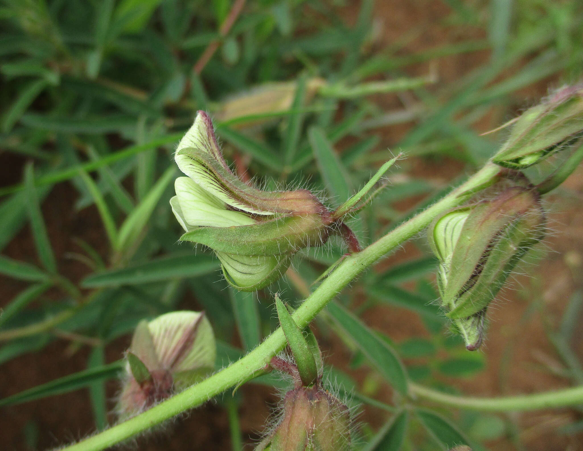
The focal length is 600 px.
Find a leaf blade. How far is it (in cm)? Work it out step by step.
Location: (371, 346)
Edge pixels: (330, 302), (406, 393)
Size in pixels = √((406 − 330)² + (393 − 302)²) = 119 px
Physical size ≈ 1.4 cm
Distance from the camera = focal length × physical size / size in pixels = 600 × 1.4 / 119 = 7.1 cm
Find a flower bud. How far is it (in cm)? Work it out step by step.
Location: (244, 214)
Edge pixels: (175, 160), (357, 247)
Size in pixels = √((357 − 175)² + (247 − 160)²) = 202 px
Physical size ≈ 1.8 cm
Distance from the camera = focal length × physical size / size in pixels = 600 × 1.8 / 202 = 5.3 cm
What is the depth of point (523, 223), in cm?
5.5
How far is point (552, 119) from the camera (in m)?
0.055
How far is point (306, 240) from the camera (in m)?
0.055
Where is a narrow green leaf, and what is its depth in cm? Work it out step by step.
Location: (154, 271)
Edge pixels: (81, 282), (219, 261)
Size in pixels = √((219 − 81)² + (282 − 261)²) = 140 px
Physical size ≈ 1.9 cm
Distance from the camera = focal length × physical size / size in pixels = 600 × 1.9 / 140 = 8.1 cm
